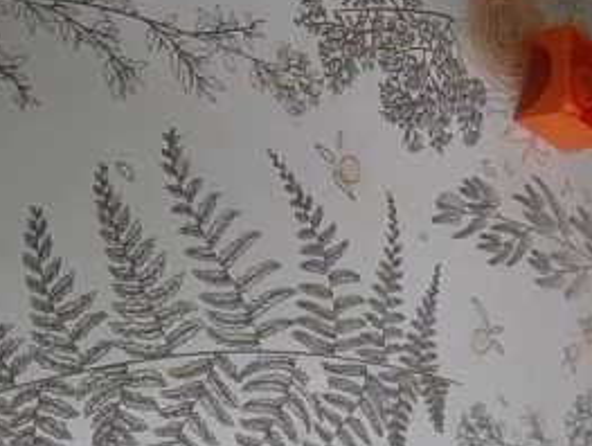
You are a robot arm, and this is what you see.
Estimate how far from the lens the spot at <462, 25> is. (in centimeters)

27.5 cm

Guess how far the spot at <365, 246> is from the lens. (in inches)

9.5 in

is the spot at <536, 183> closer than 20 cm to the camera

No

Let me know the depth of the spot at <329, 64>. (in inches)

9.4 in

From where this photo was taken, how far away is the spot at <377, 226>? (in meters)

0.244 m

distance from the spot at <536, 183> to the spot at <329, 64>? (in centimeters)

9.8 cm

